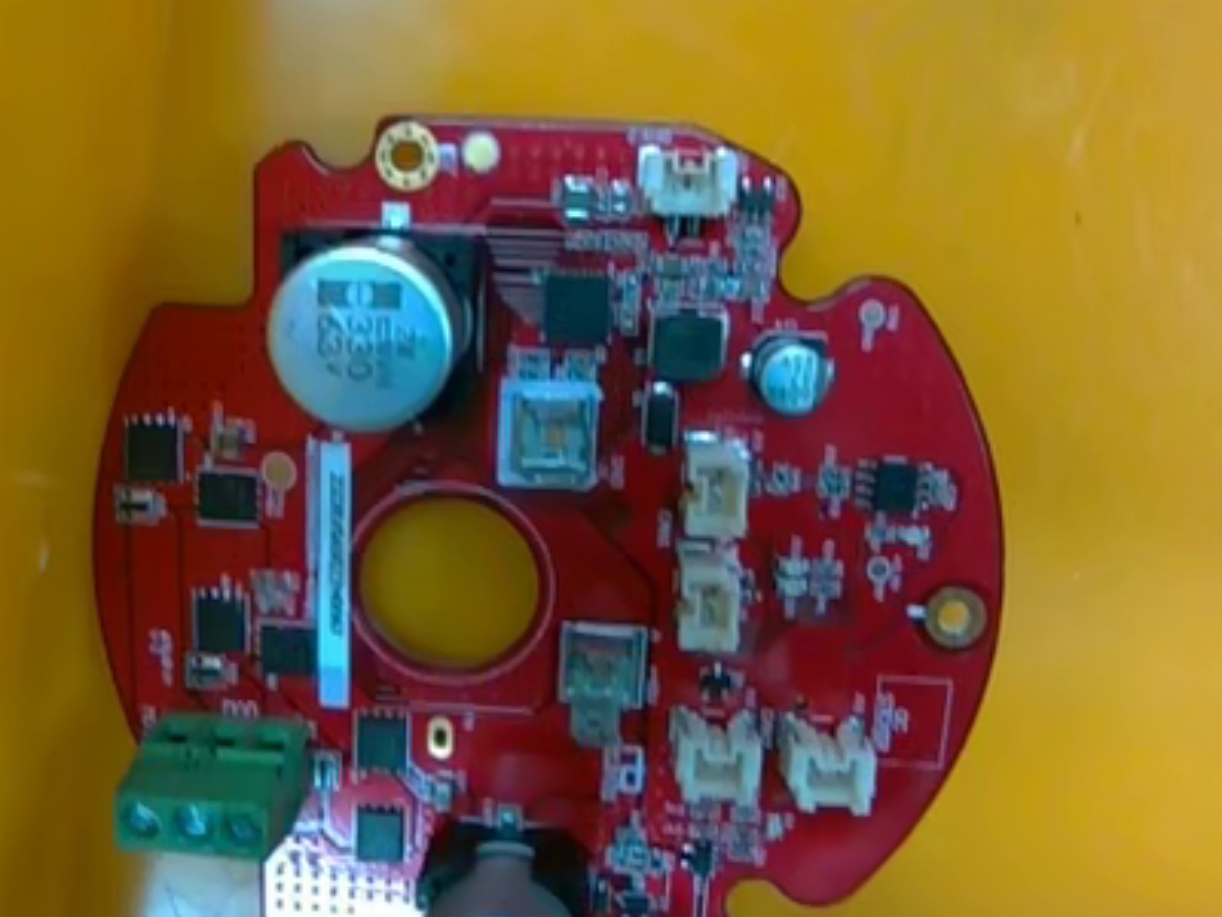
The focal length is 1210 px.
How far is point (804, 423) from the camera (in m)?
0.11
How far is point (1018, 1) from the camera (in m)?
0.12
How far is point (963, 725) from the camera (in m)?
0.12
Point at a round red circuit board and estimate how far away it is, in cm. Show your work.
Location: (554, 567)
Edges: (182, 306), (912, 825)
Apparent span = sqrt((912 - 182)**2 + (825 - 306)**2) = 896 px
True span ~ 9.0 cm
Distance = focal length * true span / apparent span = 1210 * 9.0 / 896 = 12.2 cm
